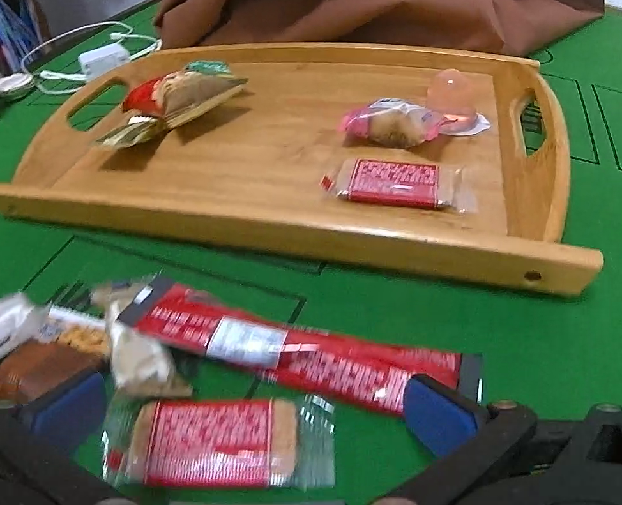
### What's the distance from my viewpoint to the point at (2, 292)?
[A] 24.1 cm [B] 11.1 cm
A

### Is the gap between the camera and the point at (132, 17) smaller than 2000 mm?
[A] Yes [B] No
A

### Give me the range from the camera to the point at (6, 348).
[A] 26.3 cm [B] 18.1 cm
B

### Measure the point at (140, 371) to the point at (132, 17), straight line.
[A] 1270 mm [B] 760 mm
B

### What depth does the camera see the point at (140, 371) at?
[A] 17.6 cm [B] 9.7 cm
A

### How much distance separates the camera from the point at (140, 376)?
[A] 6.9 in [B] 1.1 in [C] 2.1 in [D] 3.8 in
A

